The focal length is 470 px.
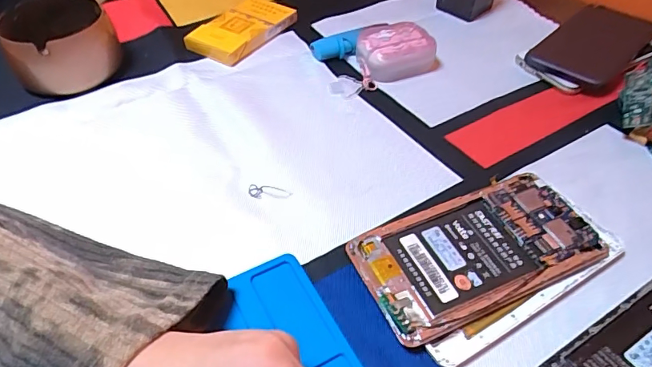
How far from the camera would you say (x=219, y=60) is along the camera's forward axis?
43.4cm

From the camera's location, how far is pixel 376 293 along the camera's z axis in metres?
0.26

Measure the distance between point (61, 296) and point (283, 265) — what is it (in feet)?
0.38

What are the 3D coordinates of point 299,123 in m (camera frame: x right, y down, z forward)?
(-0.021, -0.048, 0.373)

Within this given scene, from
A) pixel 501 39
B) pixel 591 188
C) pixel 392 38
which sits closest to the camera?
pixel 591 188

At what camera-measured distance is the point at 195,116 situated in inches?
14.99

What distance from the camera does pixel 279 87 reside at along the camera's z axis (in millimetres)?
411

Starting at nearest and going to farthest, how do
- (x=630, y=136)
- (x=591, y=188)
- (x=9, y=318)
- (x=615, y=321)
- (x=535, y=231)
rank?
(x=9, y=318)
(x=615, y=321)
(x=535, y=231)
(x=591, y=188)
(x=630, y=136)

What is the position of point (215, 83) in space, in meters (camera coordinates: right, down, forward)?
(-0.097, -0.087, 0.415)

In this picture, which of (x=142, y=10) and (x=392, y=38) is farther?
(x=142, y=10)

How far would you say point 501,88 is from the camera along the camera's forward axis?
401 mm

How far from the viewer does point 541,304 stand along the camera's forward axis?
0.860 feet

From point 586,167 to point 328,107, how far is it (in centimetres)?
19.7

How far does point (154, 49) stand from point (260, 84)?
5.09 inches

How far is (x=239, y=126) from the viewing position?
36.6cm

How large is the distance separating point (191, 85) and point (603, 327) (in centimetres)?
34.9

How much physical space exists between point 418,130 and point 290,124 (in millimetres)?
100

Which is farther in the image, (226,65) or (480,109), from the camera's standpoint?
(226,65)

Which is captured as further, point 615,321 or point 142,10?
point 142,10

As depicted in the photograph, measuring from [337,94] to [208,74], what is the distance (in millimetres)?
119

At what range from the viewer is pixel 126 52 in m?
0.45

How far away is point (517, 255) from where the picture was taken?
0.27 m

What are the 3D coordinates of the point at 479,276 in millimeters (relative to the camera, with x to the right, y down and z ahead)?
(86, 52, 266)
